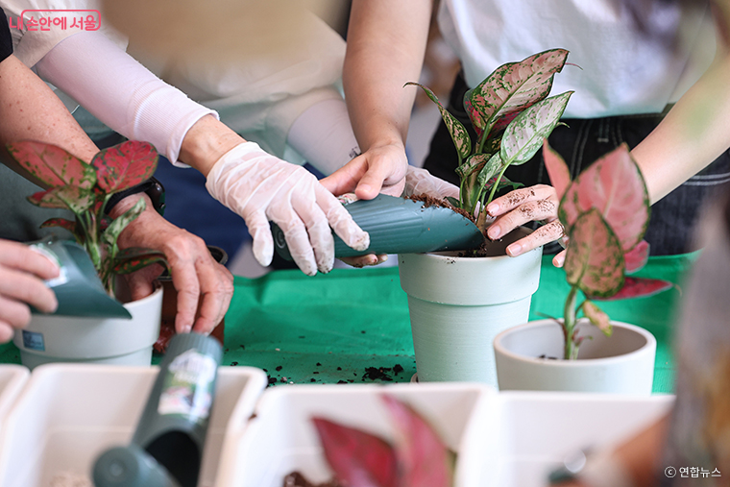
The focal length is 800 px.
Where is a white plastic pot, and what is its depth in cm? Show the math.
Position in the image: (580, 374)
Opposite edges: (496, 356), (653, 362)
Size in the image = sqrt((653 - 496)^2 + (362 - 356)^2) = 157 px
Physical size ≈ 11.8 cm
Depth = focal length * physical size / size in the image = 800 * 11.8 / 157 = 60.1 cm
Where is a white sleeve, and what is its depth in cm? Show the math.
Position in the image: (122, 91)
Opposite edges: (51, 49), (185, 132)
Size in the image = sqrt((185 - 51)^2 + (132 - 49)^2) = 158 px
Physical size ≈ 18.2 cm
Depth = focal length * physical size / size in the image = 800 * 18.2 / 158 = 92.2 cm
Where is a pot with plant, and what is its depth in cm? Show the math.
Position in the image: (485, 271)
Opposite edges: (445, 377), (528, 58)
Size in the image = sqrt((528 - 445)^2 + (377 - 58)^2) = 330 px
Physical size ≈ 32.9 cm
Depth = focal length * physical size / size in the image = 800 * 32.9 / 330 = 79.8 cm
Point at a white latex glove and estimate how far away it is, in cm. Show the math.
Position in the image: (282, 206)
Opposite edges: (217, 161), (363, 250)
Size in the image = sqrt((363 - 217)^2 + (250 - 161)^2) = 171 px
Physical size ≈ 17.1 cm
Depth = focal length * physical size / size in the image = 800 * 17.1 / 171 = 80.0 cm
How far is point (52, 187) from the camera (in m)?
0.66
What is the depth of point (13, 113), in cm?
85.4
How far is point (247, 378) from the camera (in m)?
0.58
